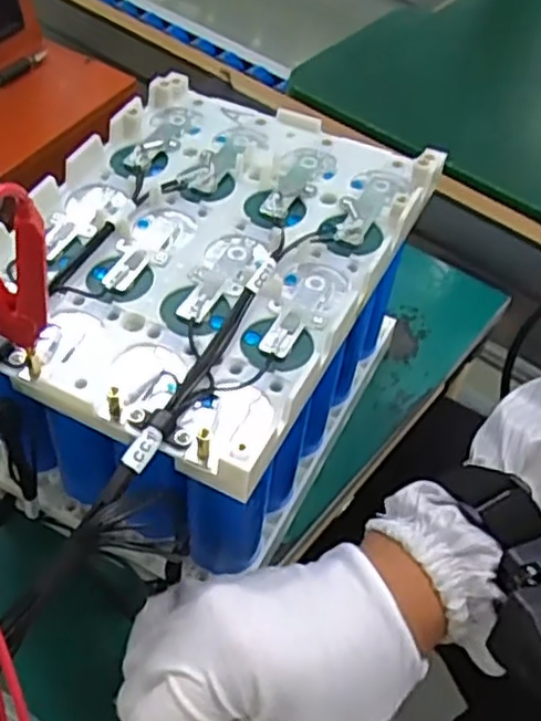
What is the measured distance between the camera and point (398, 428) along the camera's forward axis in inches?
20.55

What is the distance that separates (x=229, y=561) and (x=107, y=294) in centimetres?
15.9

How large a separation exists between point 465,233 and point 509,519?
34.8 centimetres

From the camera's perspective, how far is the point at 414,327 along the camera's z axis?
22.68 inches

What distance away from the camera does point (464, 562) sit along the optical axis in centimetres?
31.0

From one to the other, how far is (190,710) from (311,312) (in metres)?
0.182

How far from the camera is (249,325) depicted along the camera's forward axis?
14.00 inches

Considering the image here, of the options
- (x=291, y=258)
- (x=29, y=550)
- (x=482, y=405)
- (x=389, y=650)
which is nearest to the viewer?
(x=389, y=650)

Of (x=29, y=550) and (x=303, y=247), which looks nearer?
(x=303, y=247)

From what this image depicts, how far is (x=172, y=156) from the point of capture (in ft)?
1.423

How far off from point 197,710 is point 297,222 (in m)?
0.243

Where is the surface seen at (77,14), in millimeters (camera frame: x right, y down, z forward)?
(-198, -355, 775)

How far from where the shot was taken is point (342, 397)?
0.488 metres

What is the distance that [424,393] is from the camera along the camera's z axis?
535 mm

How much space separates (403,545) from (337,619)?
0.048 meters

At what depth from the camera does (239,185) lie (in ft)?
1.382

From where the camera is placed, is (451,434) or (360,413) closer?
(360,413)

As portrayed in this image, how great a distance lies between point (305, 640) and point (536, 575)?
0.299 feet

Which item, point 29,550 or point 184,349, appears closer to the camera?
point 184,349

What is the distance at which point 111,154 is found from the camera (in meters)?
0.430

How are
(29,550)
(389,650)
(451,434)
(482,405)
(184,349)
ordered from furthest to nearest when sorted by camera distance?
(482,405)
(451,434)
(29,550)
(184,349)
(389,650)

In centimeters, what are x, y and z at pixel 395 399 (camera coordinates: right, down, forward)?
(8.3, 2.7, 53.1)
